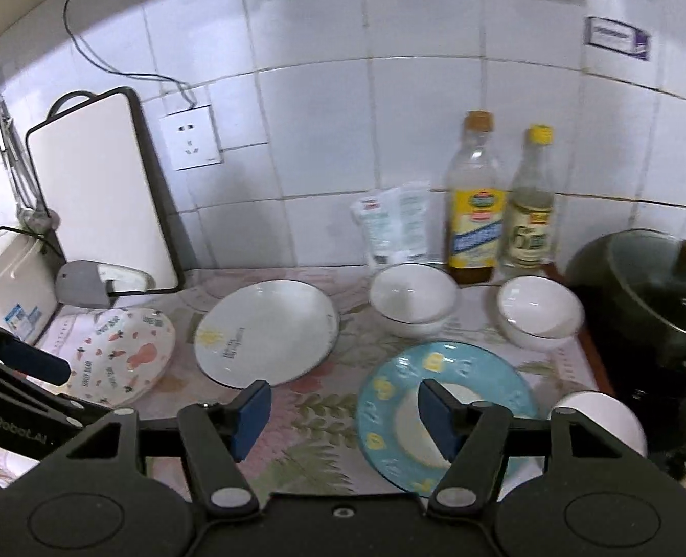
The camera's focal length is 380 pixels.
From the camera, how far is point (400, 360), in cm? 43.0 centimetres
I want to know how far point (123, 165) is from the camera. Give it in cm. 50.2 centimetres
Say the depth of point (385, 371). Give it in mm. 421 millimetres
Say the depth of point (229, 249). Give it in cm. 63.5 centimetres
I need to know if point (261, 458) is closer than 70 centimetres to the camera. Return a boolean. true
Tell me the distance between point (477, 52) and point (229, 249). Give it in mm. 495 millimetres
